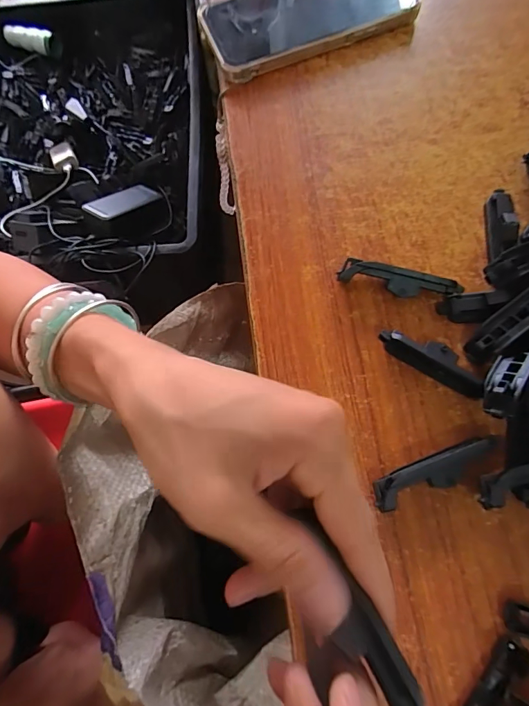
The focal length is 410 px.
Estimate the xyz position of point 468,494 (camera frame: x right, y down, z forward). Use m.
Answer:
(0.114, 0.079, 0.228)

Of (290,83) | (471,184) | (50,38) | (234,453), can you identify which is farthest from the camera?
(50,38)

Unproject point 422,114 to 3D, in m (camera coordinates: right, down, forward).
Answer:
(0.121, -0.183, 0.314)

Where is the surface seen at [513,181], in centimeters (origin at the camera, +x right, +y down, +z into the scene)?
(17.6, -12.1, 29.0)

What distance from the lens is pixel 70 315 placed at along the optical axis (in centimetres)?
19.7

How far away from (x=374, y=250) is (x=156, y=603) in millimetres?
338

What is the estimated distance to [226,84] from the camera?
0.325 metres

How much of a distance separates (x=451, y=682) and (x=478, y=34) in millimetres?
453

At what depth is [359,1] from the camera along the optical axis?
1.513 ft

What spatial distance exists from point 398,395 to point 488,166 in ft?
0.608

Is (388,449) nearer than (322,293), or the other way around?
(388,449)

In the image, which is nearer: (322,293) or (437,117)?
(322,293)

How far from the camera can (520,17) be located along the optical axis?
344mm

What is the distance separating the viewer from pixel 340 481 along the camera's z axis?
0.135 meters

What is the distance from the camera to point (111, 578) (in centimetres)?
22.8

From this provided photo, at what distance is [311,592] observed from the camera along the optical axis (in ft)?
0.434

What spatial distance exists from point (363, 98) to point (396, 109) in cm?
2.7

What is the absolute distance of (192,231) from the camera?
2.038 ft

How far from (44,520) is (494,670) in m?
0.399

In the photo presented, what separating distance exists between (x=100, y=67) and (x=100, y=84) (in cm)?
4.1

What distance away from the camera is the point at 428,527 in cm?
22.3

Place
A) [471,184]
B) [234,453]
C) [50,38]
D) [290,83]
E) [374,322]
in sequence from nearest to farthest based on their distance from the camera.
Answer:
[234,453]
[374,322]
[471,184]
[290,83]
[50,38]

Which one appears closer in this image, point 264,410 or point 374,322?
point 264,410
